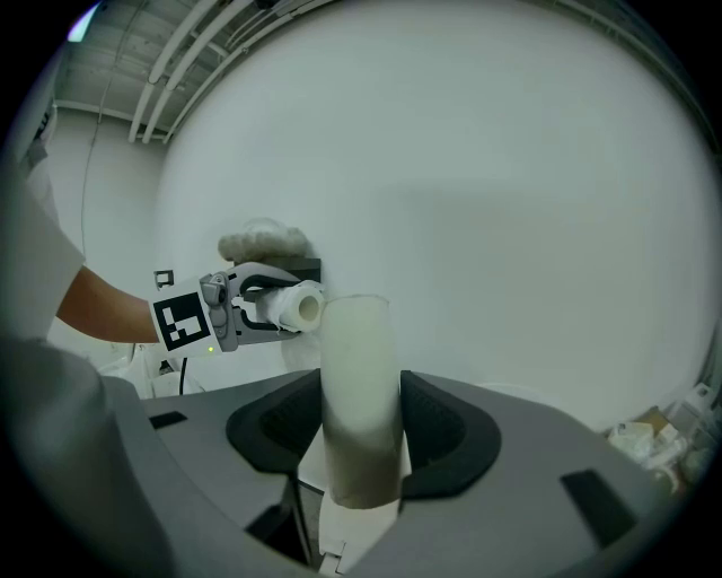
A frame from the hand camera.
(1) Estimate depth: the upright bare cardboard tube at <360, 368>.
Solution: Maybe 3.4 inches.
(2) Tell me how far into the scene pixel <486, 403> sits, measured from the camera.
Solution: Maybe 1.9 inches.
(3) Please verify whether the lens is less than 9 inches from pixel <334, 274>. Write 1 for yes and 0 for no.
Solution: 0
(4) please estimate depth for pixel <332, 143>
Solution: Estimated at 10.8 inches.
